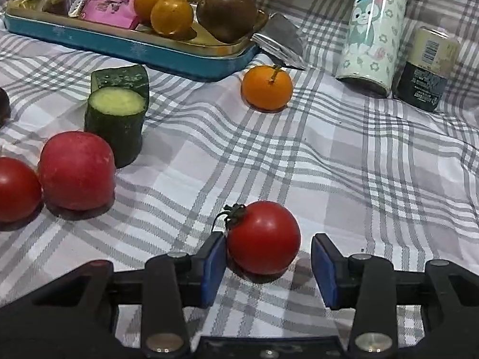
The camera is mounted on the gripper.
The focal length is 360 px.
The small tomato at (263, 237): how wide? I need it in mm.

About 28 millimetres.

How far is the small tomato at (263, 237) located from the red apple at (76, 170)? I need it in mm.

About 93 millimetres.

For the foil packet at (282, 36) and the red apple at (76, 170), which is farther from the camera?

The foil packet.

